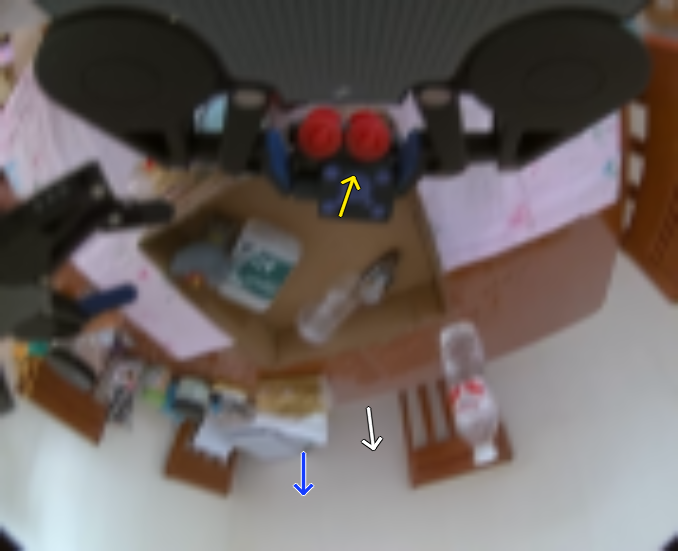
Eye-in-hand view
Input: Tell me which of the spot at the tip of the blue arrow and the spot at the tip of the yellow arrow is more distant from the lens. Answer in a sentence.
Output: Between the spot at the tip of the blue arrow and the spot at the tip of the yellow arrow, the object deeper in the scene is the spot at the tip of the blue arrow.
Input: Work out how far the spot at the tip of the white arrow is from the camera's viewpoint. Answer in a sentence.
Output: Seen from the camera, the spot at the tip of the white arrow lies at a depth of 45.5 inches.
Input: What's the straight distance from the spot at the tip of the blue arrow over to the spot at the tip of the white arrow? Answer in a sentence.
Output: Measured point to point, the spot at the tip of the blue arrow and the spot at the tip of the white arrow are 15.4 inches apart.
